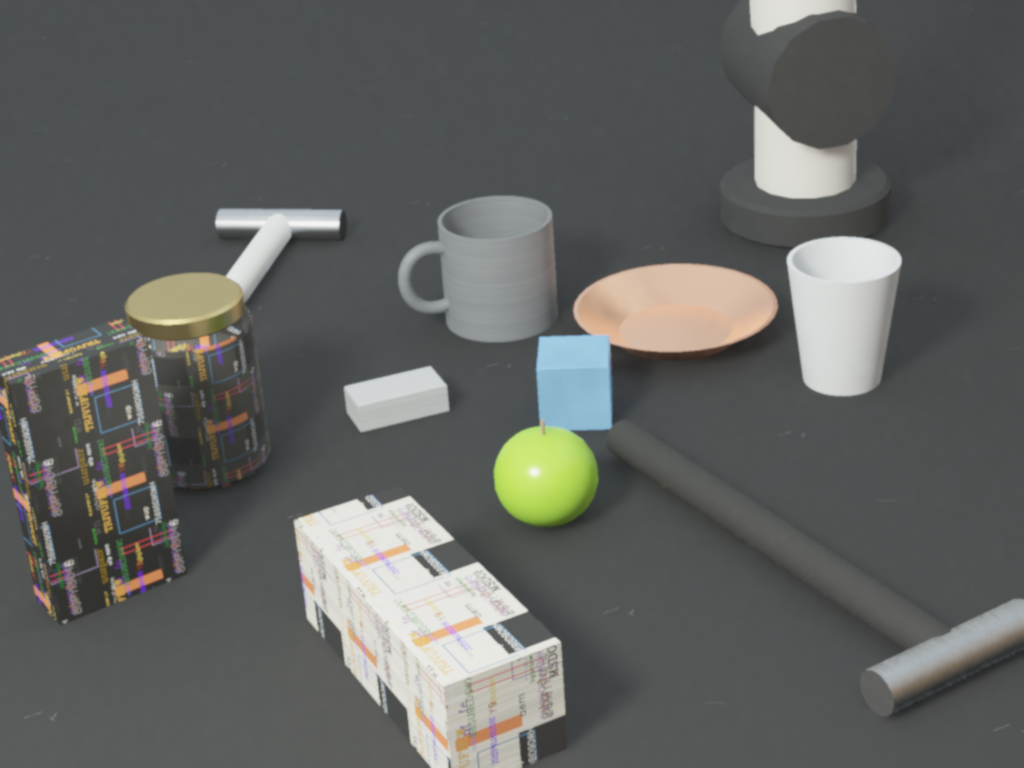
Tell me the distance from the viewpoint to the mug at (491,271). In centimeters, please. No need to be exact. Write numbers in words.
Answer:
one hundred forty-four centimetres
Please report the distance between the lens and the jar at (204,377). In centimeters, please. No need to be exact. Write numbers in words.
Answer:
one hundred twenty-five centimetres
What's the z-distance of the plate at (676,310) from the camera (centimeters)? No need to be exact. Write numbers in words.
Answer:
one hundred forty-nine centimetres
